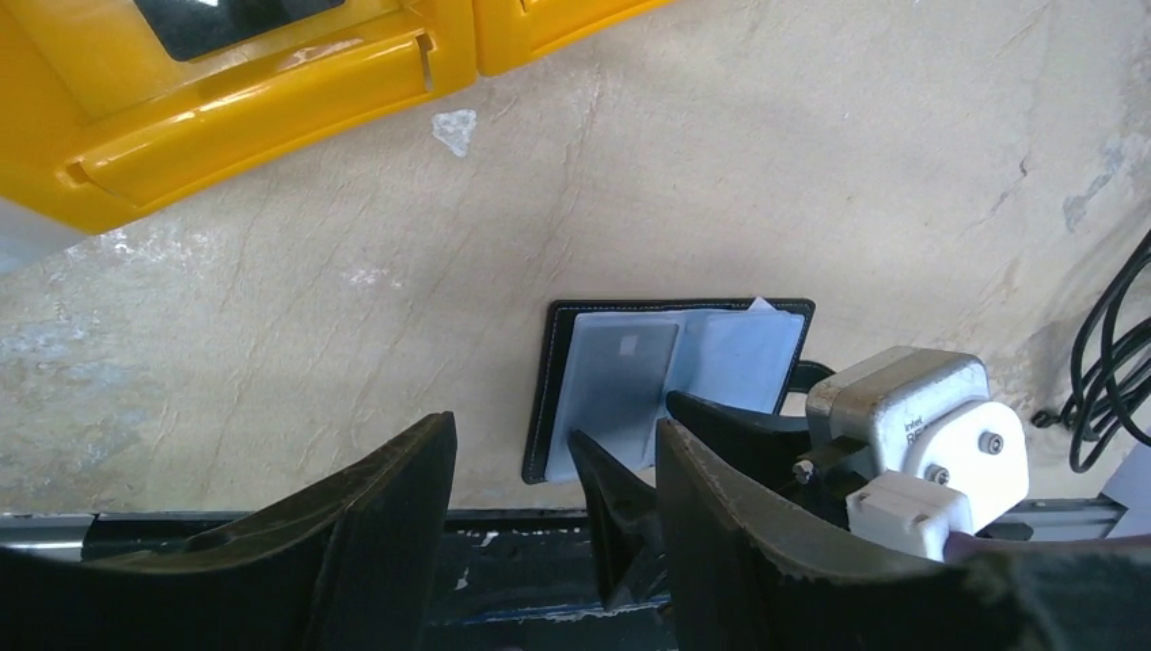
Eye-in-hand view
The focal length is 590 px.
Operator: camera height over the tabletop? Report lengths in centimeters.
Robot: 22.8
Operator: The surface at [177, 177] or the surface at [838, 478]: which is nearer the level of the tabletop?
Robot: surface at [177, 177]
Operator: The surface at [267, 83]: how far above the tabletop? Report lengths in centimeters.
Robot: 4.7
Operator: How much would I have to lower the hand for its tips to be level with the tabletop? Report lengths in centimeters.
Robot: 11.4
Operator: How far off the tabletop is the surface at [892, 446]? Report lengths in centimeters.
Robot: 15.8
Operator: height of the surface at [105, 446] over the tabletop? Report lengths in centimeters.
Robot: 0.0
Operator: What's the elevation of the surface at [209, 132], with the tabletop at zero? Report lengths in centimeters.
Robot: 4.6
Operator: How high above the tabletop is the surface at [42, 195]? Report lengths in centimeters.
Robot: 5.0
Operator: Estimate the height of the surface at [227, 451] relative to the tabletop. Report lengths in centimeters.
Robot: 0.0
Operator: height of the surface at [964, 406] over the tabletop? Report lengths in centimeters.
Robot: 15.7
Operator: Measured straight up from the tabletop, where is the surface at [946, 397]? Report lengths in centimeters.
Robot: 15.5
